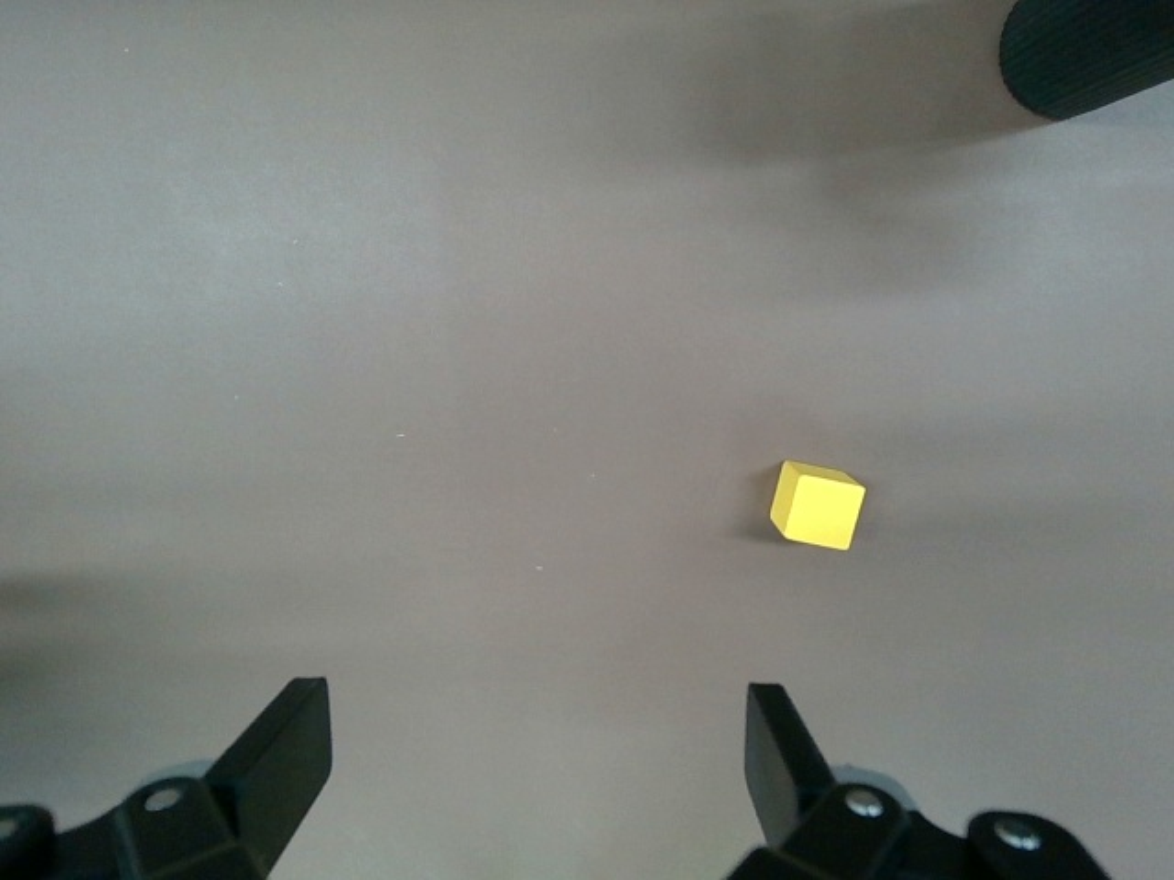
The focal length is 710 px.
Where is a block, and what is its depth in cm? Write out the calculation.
Pixel: (819, 508)
Edges: (773, 495), (858, 517)
Apparent span = √((858 − 773)² + (517 − 495)²) = 88 px
Physical span ≈ 6.4 cm
Distance from the camera = focal length × physical span / apparent span = 710 × 6.4 / 88 = 51.6 cm
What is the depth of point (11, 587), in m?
0.59
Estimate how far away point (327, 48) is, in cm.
50.2
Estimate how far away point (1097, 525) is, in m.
0.56
